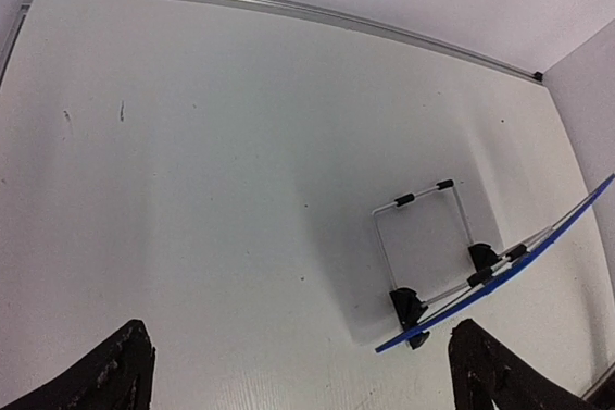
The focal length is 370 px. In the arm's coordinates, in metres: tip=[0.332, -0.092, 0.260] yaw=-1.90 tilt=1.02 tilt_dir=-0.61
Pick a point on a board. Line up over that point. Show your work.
Board: at (303, 400)
Spot straight below the gripper: (191, 338)
Gap right in the picture ~ 0.114 m
Gap up in the picture ~ -0.061 m
Picture right, in the arm's axes = (cos(yaw), sin(yaw)) = (cos(-1.90), sin(-1.90)) = (-0.323, -0.946)
Picture up, in the arm's axes = (-sin(yaw), cos(yaw)) = (0.946, -0.323)
Move = gap right * picture right + gap up * picture up = 0.114 * (-0.323, -0.946) + (-0.061) * (0.946, -0.323) = (-0.095, -0.088) m
Target = tip + move = (0.332, -0.092) + (-0.095, -0.088) = (0.237, -0.180) m
Length of the move = sqrt((-0.095)**2 + (-0.088)**2) = 0.129 m
Lined up already (within 0.02 m)? 0.129 >= 0.02, so no
